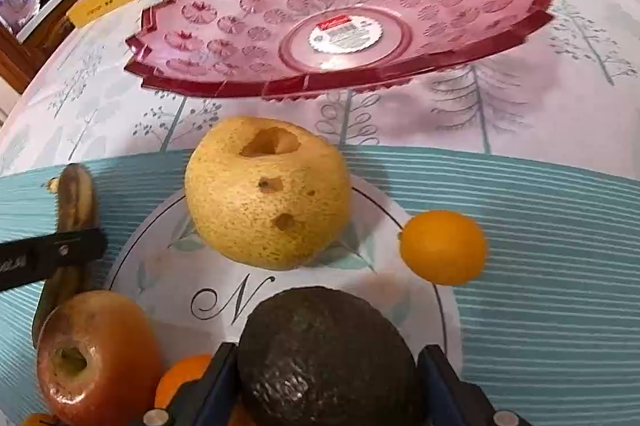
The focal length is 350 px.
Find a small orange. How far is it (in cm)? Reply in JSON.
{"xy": [443, 246], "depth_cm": 12.9}
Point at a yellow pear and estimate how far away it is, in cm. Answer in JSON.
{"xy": [266, 191], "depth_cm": 11.6}
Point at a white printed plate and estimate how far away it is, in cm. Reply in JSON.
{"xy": [419, 299], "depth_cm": 15.0}
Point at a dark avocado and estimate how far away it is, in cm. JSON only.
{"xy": [334, 385], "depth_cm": 9.3}
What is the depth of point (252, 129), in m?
0.134
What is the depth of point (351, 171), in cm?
18.0
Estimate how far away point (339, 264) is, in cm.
16.3
